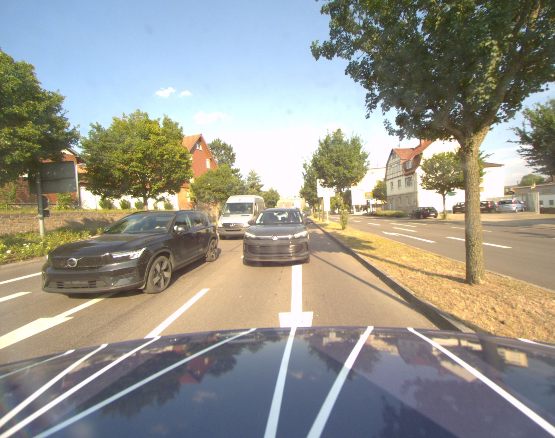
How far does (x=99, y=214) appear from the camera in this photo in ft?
71.6

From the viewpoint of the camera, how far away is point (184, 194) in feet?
115

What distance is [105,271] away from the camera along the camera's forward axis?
386cm

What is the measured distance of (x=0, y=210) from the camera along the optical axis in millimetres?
17733

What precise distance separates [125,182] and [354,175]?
563 inches

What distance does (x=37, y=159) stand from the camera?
375 inches

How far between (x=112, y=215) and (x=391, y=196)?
4147 cm

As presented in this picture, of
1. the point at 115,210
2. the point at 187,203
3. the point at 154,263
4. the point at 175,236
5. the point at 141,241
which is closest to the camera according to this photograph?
the point at 154,263

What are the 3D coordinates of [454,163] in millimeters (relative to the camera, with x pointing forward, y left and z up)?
(19945, -16692, 5251)

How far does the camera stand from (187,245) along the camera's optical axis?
224 inches

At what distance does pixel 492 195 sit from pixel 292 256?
88.3m

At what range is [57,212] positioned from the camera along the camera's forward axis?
2053cm

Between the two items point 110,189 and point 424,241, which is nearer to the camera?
point 424,241

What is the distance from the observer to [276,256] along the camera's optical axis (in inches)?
223

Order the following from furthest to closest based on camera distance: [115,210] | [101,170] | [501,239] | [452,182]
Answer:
[115,210] > [452,182] > [101,170] > [501,239]

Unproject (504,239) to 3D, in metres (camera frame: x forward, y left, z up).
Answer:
(9.56, -10.35, -0.94)

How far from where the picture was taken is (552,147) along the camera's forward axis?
36.6 feet

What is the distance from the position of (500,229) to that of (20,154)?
25217 mm

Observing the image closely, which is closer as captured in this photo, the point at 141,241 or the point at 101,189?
the point at 141,241

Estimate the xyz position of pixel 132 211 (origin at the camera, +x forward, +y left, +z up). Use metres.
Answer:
(24.91, 14.95, 0.76)

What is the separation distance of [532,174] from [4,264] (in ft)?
84.5

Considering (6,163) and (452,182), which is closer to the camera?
(6,163)

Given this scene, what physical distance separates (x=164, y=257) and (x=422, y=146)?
5.51m
